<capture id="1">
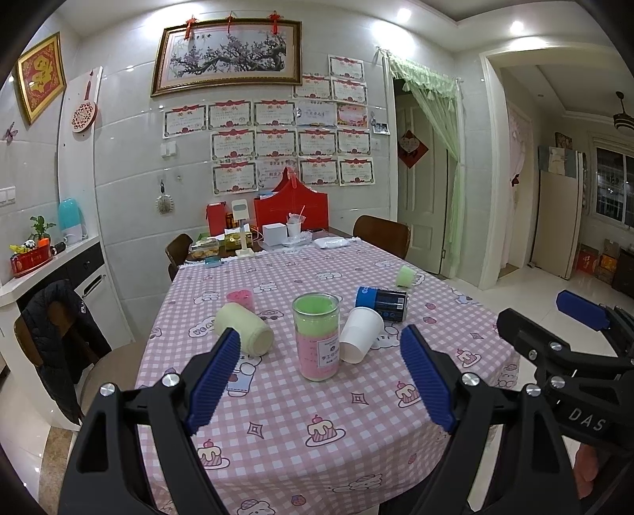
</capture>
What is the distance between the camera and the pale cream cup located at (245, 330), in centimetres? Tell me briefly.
Around 40.0 cm.
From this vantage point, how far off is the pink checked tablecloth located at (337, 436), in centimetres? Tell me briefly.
Somewhere near 26.2 cm.
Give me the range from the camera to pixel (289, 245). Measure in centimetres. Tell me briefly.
Around 107.4 cm.
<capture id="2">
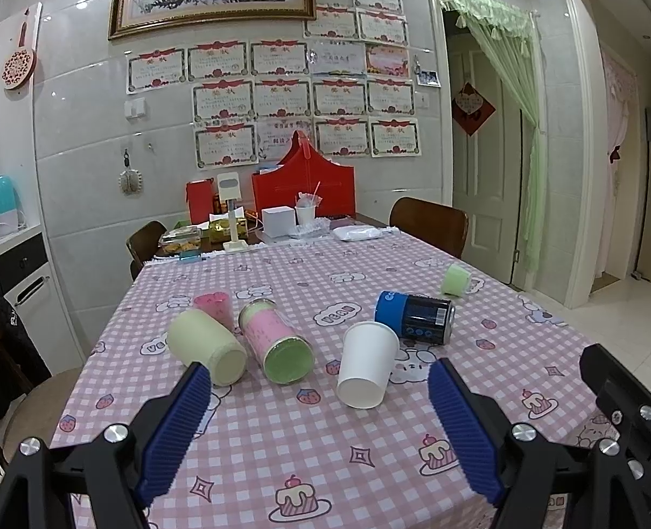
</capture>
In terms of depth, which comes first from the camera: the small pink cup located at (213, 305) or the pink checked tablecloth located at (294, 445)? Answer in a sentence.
The pink checked tablecloth sits closer.
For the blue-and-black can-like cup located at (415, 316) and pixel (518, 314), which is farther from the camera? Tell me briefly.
Pixel (518, 314), I'd say.
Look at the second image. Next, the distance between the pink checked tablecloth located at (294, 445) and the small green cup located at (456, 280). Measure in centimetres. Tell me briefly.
About 42.6 cm, straight-line.
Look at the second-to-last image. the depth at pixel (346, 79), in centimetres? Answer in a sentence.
I'd estimate 134.7 cm.
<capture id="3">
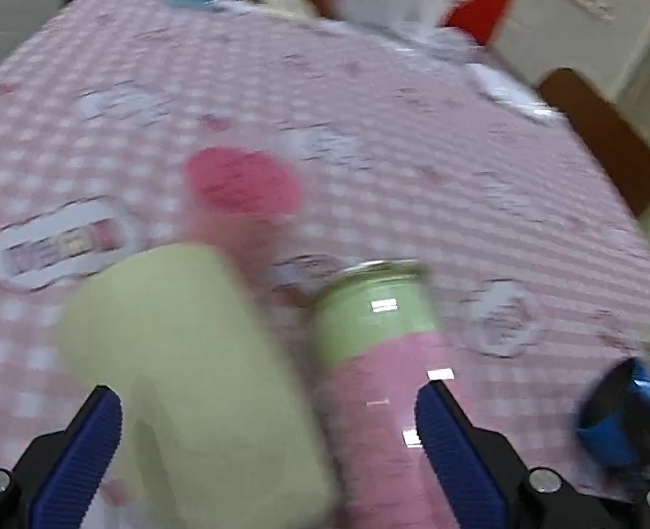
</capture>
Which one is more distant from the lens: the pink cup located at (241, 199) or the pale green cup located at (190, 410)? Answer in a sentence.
The more distant is the pink cup.
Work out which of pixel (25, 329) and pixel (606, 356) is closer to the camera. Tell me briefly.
Should be pixel (25, 329).
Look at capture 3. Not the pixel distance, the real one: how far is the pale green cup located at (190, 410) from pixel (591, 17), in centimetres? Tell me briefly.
150.3 cm or so.
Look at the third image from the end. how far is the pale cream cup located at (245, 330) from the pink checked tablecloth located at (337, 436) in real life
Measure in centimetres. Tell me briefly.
About 23.3 cm.
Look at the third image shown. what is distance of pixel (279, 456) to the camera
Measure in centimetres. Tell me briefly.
12.5 cm, roughly.
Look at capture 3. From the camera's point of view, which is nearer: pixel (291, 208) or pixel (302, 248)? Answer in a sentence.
Pixel (291, 208) is nearer the lens.
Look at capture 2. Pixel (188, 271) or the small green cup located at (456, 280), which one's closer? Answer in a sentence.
It's the small green cup located at (456, 280).
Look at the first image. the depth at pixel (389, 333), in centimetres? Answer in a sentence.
I'd estimate 47.4 cm.
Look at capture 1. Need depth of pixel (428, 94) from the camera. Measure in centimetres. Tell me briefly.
156.0 cm from the camera.
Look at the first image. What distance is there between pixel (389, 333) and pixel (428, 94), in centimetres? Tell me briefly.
About 209.7 cm apart.
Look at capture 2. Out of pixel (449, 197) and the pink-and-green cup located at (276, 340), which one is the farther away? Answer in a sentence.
The more distant is pixel (449, 197).
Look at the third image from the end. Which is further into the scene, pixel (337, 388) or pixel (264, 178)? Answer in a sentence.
Pixel (264, 178) is the more distant one.
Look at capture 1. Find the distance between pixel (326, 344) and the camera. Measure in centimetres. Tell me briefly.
About 33.5 cm from the camera.
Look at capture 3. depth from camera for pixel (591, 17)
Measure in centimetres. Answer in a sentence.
The camera is 104.6 cm from pixel (591, 17).
